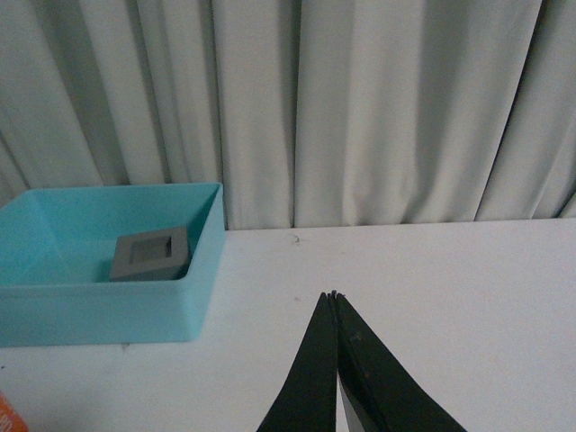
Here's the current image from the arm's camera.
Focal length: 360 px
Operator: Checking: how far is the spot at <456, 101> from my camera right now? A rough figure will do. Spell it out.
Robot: fifty-one centimetres
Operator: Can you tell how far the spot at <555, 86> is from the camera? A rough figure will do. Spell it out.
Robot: forty-nine centimetres
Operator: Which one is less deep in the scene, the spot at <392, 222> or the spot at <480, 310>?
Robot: the spot at <480, 310>
